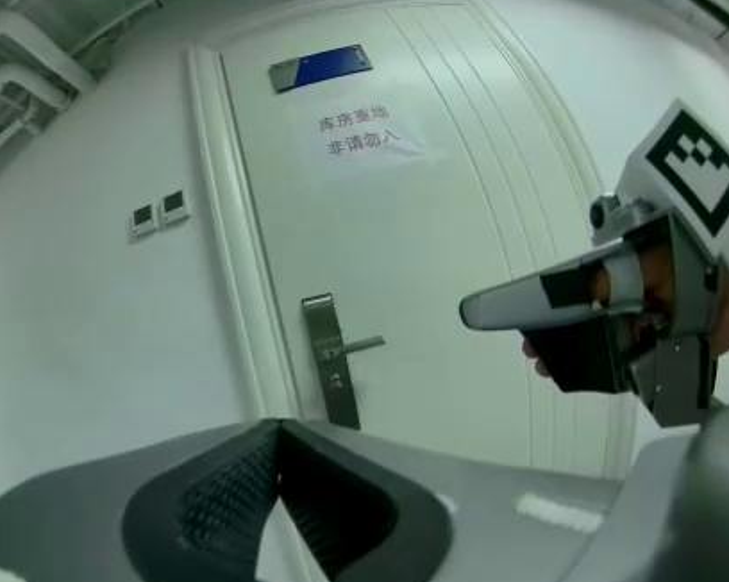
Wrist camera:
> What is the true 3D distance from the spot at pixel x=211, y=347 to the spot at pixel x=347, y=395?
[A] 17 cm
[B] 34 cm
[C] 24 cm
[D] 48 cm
B
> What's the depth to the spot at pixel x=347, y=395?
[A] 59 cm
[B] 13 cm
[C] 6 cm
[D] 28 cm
A
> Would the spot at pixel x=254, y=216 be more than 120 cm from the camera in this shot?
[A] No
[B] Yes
A
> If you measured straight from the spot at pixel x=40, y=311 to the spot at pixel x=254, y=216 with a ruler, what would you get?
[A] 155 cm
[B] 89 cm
B
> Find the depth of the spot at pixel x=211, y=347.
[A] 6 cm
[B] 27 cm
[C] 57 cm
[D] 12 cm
C
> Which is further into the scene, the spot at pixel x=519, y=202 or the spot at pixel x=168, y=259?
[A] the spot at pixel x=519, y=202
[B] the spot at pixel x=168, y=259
A
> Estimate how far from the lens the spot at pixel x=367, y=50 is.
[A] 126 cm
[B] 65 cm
B
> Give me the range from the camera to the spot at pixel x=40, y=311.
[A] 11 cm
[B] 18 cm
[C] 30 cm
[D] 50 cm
D
